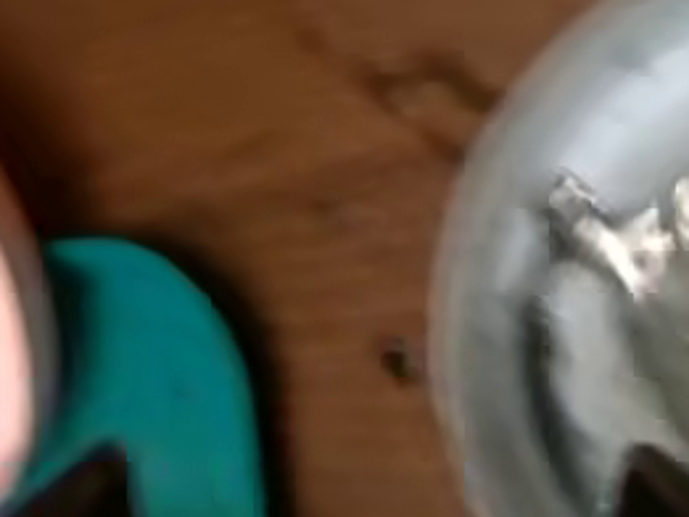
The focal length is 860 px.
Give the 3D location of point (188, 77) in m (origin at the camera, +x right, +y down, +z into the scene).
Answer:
(-0.047, -0.055, 0.257)

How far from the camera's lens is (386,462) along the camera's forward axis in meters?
0.24

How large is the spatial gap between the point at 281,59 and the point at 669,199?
0.11 metres

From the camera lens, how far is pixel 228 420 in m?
0.27

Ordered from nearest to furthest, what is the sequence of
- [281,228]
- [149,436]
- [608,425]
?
1. [608,425]
2. [281,228]
3. [149,436]

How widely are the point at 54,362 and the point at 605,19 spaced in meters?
0.21

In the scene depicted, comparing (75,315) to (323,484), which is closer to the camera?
(323,484)

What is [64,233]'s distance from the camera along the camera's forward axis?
0.30 metres

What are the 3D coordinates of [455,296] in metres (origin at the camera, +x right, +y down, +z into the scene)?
(0.029, 0.010, 0.225)

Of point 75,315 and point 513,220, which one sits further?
point 75,315

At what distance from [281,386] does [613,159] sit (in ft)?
0.39

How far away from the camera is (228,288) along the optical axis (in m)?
0.26

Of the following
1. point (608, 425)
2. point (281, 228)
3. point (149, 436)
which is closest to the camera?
point (608, 425)

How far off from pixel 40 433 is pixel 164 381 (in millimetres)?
55

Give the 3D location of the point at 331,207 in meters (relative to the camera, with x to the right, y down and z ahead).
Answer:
(-0.003, -0.015, 0.239)

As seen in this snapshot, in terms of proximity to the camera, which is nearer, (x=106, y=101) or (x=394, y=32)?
(x=394, y=32)

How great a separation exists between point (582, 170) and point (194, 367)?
136mm

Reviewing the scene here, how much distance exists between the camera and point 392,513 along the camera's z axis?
24.8 centimetres

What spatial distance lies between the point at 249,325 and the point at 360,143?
68 millimetres

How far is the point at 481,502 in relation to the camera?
232 mm

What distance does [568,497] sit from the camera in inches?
8.62

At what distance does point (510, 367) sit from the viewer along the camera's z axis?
220mm

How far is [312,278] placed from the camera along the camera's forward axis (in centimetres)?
24.7
